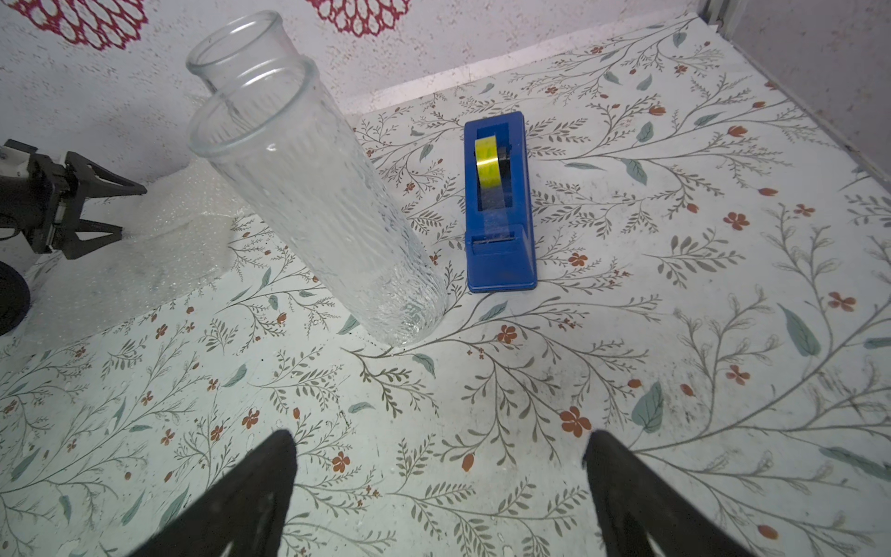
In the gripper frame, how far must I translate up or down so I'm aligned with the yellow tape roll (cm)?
up 6.0
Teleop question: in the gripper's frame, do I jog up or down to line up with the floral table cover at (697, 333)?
down
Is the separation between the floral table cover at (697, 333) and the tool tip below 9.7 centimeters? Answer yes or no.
No
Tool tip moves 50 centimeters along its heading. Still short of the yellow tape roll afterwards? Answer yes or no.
No
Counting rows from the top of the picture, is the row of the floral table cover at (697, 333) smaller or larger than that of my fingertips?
Smaller
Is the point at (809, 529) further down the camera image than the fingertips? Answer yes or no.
Yes
